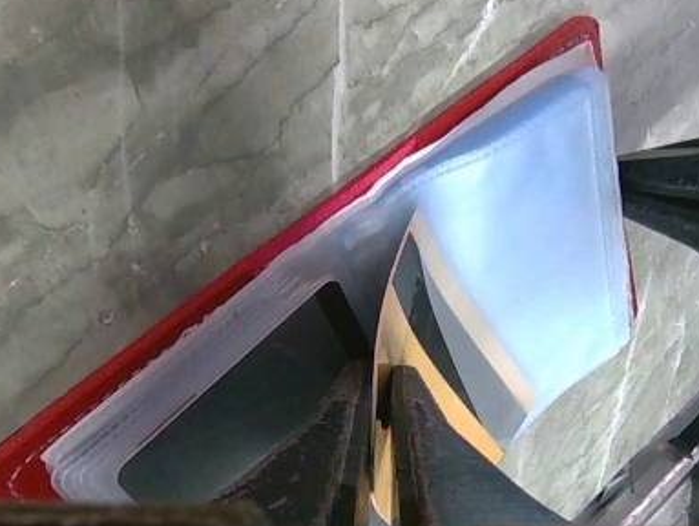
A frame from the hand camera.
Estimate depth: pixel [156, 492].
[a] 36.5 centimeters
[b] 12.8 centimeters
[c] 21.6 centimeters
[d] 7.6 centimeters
b

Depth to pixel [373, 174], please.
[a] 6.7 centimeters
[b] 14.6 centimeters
b

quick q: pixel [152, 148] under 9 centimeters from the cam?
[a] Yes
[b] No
b

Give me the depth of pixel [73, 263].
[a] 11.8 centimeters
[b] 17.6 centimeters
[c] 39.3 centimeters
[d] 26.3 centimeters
a

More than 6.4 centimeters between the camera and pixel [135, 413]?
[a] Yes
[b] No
a

